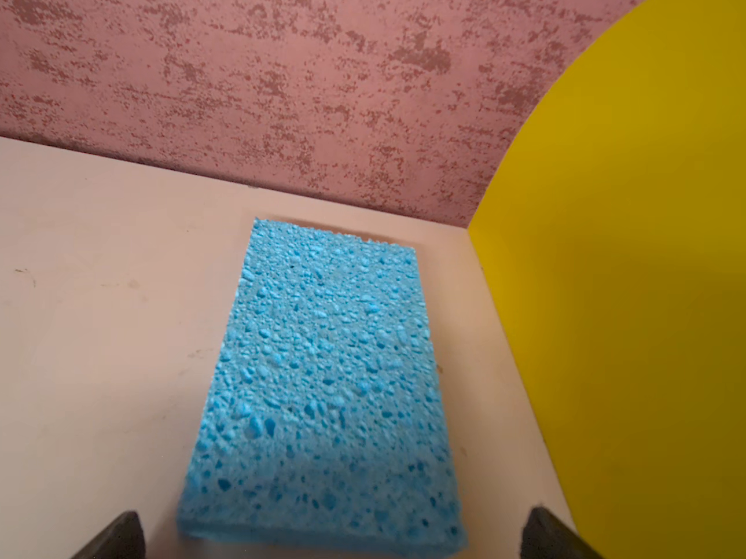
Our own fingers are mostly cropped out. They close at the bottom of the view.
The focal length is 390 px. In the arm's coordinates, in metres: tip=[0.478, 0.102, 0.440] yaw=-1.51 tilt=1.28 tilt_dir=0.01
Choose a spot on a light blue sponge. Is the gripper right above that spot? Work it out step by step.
Light blue sponge: pixel (319, 461)
Where the gripper would land: (318, 543)
Error right in the image ~ -0.001 m
Error up in the image ~ 0.018 m
Image right, in the arm's axes = (cos(yaw), sin(yaw)) = (cos(-1.51), sin(-1.51)) = (0.061, -0.998)
Image up, in the arm's axes = (-sin(yaw), cos(yaw)) = (0.998, 0.061)
Move = error right * image right + error up * image up = -0.001 * (0.061, -0.998) + 0.018 * (0.998, 0.061) = (0.018, 0.002) m
Target = tip + move = (0.478, 0.102) + (0.018, 0.002) = (0.496, 0.104) m
Distance to move = sqrt(0.018**2 + 0.002**2) = 0.018 m
Lined up (within 0.02 m)? 0.018 < 0.02, so yes
